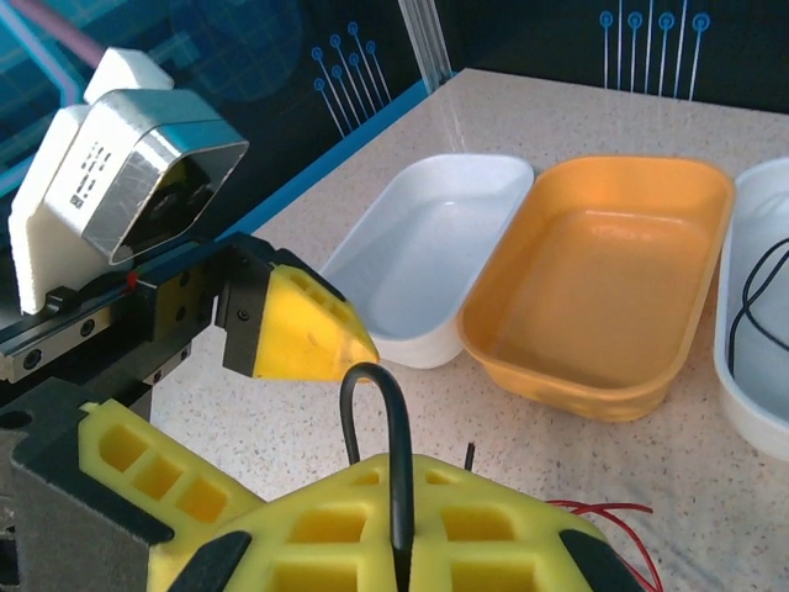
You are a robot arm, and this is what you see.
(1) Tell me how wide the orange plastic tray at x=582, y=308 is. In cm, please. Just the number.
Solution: 16.3
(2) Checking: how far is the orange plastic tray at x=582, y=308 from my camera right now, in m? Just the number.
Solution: 0.422
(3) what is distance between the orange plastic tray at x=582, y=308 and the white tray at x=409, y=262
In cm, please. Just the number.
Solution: 19.5
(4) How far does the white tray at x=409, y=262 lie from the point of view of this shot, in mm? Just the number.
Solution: 538
